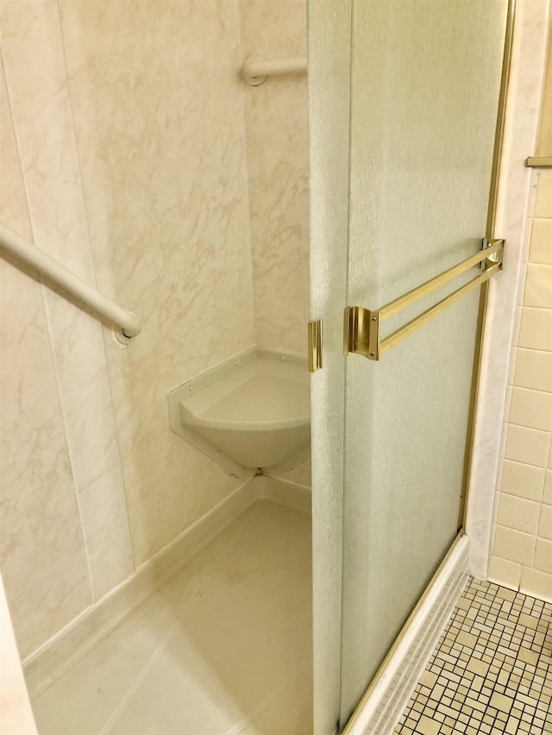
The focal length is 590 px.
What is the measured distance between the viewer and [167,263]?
1536 mm

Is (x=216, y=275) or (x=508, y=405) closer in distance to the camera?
(x=508, y=405)

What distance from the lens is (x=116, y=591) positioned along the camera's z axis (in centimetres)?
155

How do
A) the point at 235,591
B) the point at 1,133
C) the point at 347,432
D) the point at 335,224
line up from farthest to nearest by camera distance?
the point at 235,591 > the point at 1,133 > the point at 347,432 > the point at 335,224

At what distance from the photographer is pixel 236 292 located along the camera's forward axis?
1.80m

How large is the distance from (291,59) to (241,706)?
5.17ft

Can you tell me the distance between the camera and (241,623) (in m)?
1.54

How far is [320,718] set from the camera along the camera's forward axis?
1.04m

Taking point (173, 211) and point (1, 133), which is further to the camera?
point (173, 211)

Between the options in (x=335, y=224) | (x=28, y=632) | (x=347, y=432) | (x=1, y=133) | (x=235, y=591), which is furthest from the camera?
(x=235, y=591)

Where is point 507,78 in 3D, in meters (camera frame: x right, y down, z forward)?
(0.48, -0.59, 1.21)

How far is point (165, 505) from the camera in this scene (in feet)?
5.49

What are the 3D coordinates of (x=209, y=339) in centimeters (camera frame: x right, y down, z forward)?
(-20, -8, 173)

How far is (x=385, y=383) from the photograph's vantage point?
0.98m

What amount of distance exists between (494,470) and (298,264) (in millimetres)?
786

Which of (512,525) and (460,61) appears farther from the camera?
(512,525)

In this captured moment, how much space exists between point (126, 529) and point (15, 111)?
3.33 feet

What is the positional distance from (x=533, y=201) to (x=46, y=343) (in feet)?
3.58

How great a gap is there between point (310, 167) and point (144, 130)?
838mm

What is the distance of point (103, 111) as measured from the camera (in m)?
1.30

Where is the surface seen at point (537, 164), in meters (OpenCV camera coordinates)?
(0.55, -0.43, 1.24)

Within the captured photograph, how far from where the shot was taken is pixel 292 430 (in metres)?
1.61

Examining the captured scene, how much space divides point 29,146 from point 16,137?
0.03 m
